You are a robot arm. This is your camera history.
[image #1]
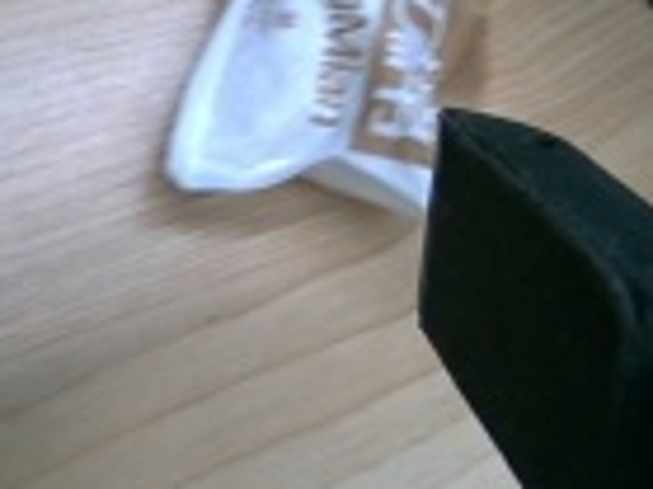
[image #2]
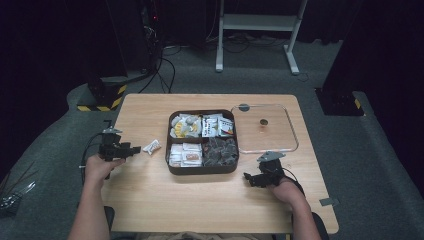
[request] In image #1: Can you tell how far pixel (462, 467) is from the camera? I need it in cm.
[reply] Maybe 15.6 centimeters.
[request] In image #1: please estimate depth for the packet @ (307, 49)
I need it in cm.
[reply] Estimated at 15.6 centimeters.
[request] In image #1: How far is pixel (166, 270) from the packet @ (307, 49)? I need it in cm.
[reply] About 4.0 centimeters.
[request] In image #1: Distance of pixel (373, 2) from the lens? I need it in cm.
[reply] 15.8 centimeters, roughly.
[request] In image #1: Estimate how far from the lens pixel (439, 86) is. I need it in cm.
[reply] Depth: 16.2 centimeters.
